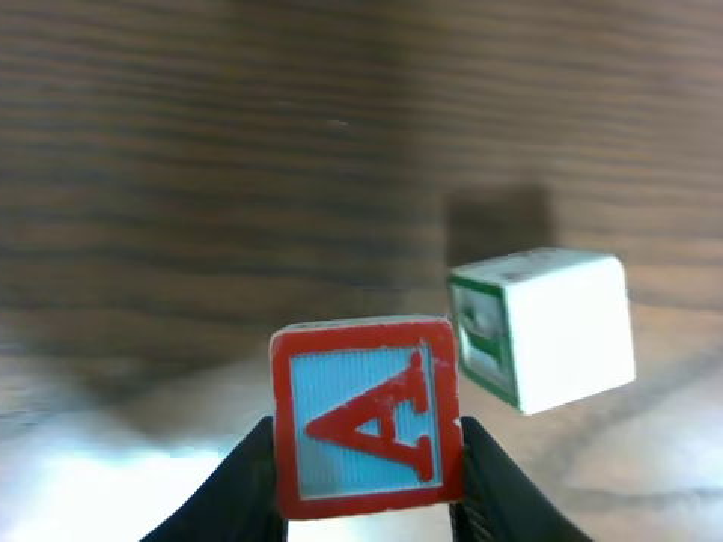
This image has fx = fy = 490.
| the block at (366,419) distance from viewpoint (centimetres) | 8 |
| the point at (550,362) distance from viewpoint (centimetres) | 11 |
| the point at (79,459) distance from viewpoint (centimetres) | 11 |
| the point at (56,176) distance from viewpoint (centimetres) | 10 |
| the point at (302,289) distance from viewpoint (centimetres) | 12 |
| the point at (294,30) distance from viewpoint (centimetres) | 12 |
